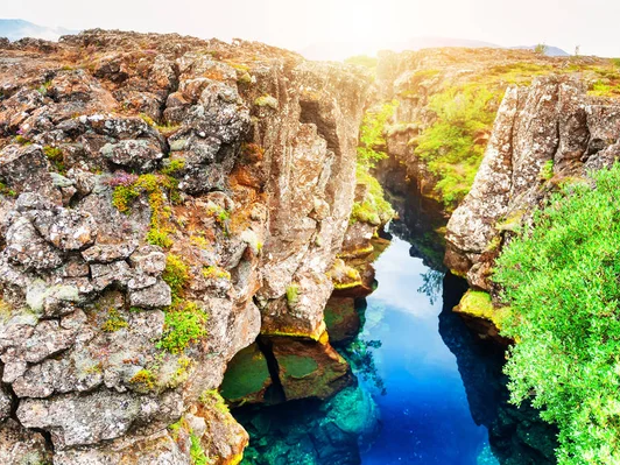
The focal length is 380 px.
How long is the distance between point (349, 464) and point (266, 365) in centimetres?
812

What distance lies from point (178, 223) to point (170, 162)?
272 cm

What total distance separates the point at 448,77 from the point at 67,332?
76.9 meters

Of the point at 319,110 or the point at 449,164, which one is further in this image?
the point at 449,164

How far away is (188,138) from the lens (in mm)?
16988

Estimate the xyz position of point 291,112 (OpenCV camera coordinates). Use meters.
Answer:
(-1.11, -7.47, 23.52)

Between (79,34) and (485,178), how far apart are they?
119ft

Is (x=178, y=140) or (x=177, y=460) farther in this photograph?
(x=178, y=140)

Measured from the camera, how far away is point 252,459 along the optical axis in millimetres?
21028

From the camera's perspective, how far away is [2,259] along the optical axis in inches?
472

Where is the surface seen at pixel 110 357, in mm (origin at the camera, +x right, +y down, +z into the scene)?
(-6428, 4013, 12195)

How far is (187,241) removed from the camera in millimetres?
15401

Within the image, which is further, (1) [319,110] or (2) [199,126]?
(1) [319,110]

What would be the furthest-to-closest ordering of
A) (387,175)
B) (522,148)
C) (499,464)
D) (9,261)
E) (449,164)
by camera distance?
(387,175), (449,164), (522,148), (499,464), (9,261)

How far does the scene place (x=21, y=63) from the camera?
22.5 m

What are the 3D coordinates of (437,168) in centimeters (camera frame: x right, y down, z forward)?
(1837, -922, 5431)

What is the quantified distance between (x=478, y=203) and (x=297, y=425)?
989 inches

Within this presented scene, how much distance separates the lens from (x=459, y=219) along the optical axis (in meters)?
35.9

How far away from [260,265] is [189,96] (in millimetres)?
10611

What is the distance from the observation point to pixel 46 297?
38.9 feet

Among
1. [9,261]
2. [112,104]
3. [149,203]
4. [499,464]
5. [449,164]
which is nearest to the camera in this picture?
[9,261]

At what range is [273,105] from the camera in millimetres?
20381

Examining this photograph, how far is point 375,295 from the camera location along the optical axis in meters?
39.8
